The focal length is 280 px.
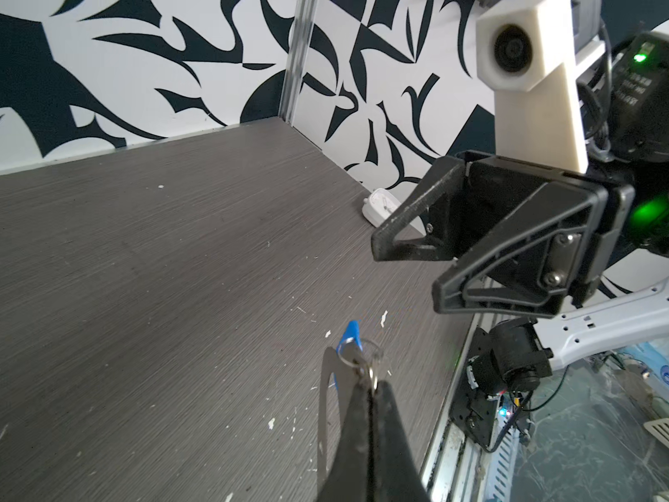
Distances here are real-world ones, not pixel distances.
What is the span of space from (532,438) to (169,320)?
58.8cm

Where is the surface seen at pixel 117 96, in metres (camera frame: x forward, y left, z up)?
(0.544, 0.381, 0.258)

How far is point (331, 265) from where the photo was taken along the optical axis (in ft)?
1.803

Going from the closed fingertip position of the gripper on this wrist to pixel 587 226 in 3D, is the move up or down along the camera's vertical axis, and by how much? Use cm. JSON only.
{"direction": "up", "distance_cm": 5.7}

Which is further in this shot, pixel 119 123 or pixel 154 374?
pixel 119 123

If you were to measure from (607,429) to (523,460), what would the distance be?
24.6cm

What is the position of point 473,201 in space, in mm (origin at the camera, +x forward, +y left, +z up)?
(171, -91, 30)

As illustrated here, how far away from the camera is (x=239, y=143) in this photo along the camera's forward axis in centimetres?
70.0

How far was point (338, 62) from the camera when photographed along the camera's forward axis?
0.714 meters

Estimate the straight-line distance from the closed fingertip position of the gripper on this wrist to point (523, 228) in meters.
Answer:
0.093

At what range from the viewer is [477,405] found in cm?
43.9

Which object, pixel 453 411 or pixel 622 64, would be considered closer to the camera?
pixel 622 64

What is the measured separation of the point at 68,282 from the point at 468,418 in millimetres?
584

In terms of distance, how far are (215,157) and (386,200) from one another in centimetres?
39.3

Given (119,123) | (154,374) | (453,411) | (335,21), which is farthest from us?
(335,21)

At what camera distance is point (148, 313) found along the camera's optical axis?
407 millimetres

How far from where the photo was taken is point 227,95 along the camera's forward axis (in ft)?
2.305

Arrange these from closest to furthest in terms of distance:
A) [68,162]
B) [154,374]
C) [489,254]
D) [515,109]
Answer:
[489,254]
[515,109]
[154,374]
[68,162]

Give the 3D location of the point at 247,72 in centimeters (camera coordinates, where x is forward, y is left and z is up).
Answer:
(70.4, 20.8, 41.1)

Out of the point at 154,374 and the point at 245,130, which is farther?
the point at 245,130

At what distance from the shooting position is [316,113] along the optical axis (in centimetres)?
82.2

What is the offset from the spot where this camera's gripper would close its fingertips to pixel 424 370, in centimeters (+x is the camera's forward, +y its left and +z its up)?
(37.4, -14.4, -14.2)

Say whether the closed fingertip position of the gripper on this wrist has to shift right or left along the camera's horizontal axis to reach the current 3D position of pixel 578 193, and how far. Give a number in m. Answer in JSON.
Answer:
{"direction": "right", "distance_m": 0.098}

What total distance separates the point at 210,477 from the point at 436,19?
0.783m

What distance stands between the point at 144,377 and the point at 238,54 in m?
0.632

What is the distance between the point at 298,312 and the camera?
1.543ft

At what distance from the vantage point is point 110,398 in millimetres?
345
